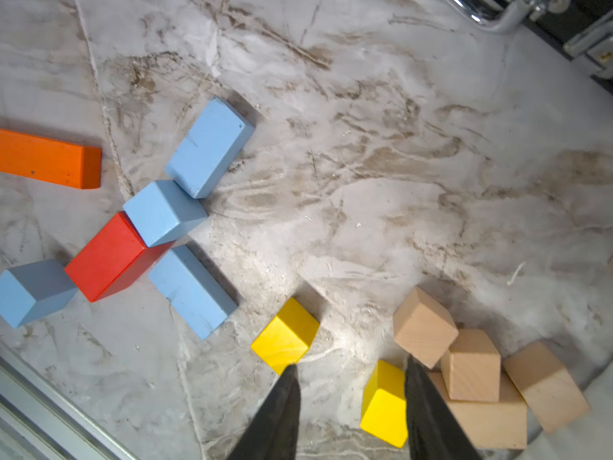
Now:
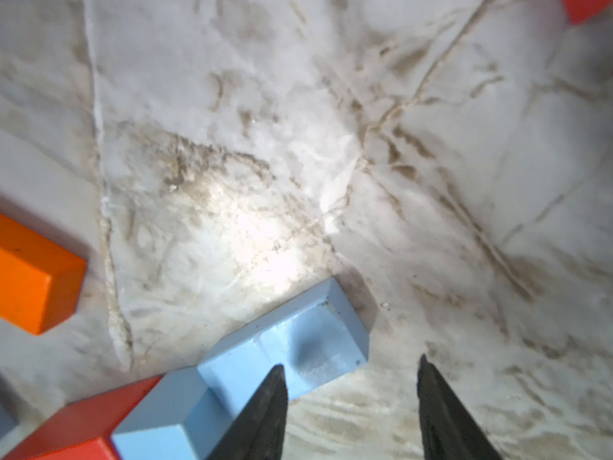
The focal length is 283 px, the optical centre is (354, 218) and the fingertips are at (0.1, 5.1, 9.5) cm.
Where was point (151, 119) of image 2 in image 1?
[118, 54]
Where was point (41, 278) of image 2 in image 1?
[78, 150]
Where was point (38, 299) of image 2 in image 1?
[78, 163]
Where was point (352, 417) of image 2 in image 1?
[265, 189]
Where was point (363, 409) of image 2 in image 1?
[269, 180]
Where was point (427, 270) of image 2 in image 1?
[270, 75]
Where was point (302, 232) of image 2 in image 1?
[203, 82]
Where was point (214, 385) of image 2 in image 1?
[174, 177]
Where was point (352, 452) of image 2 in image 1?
[274, 215]
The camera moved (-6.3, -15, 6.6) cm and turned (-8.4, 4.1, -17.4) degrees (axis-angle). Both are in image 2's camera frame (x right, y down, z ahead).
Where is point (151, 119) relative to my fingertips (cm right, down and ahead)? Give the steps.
In image 1: (118, 54)
Lens distortion: small
Without the rotation = (118, 54) rotated by (8.4, -4.1, 17.4) degrees = (128, -103)
Parallax in y = -103 - 119 = -222 px
Pixels from centre = -103 - 218 = -321 px
Depth = (focal length × move down - pixels from centre × move ahead) / parallax = (283 × (-15) - (-321) × 6.6) / (-222) = (-4245 - (-2118.6)) / (-222) = -2126.4 / (-222) = 9.6 cm
Right of the camera ≈ -6.9 cm
Down from the camera ≈ -3.1 cm
Offset = (right, down, depth) - fingertips = (-6.9, -3.1, 9.6) - (0.1, 5.1, 9.5) = (-7.0, -8.2, 0.1) cm
Is that point where the fingertips would close? no
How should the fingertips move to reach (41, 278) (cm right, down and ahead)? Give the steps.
In image 1: (78, 150)
Lens distortion: small
Without the rotation = (78, 150) rotated by (8.4, -4.1, 17.4) degrees = (58, 0)
Parallax in y = 0 - 278 = -278 px
Pixels from centre = 0 - 218 = -218 px
Depth = (focal length × move down - pixels from centre × move ahead) / parallax = (283 × (-15) - (-218) × 6.6) / (-278) = (-4245 - (-1438.8)) / (-278) = -2806.2 / (-278) = 10.1 cm
Right of the camera = (x - centre x) × depth / focal length = (41 - 354) × 10.1 / 283 = -11.2 cm
Down from the camera = (y - centre y) × depth / focal length = (278 - 218) × 10.1 / 283 = 2.1 cm
Offset = (right, down, depth) - fingertips = (-11.2, 2.1, 10.1) - (0.1, 5.1, 9.5) = (-11.3, -3.0, 0.6) cm
Is that point where the fingertips would close? no
